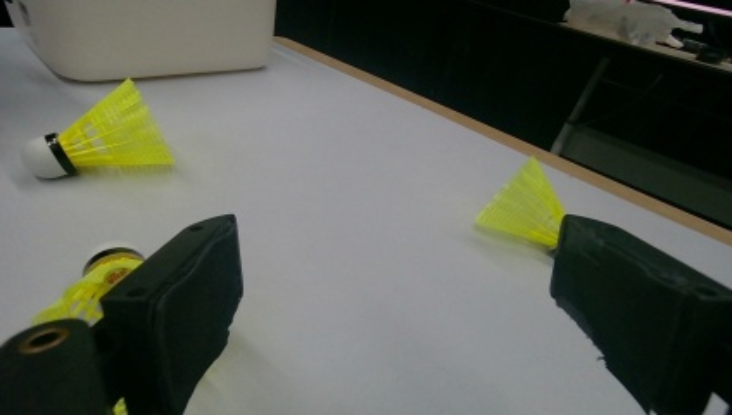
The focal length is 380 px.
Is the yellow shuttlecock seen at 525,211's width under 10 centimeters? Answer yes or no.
yes
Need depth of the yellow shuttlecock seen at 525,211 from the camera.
Close to 10.8 inches.
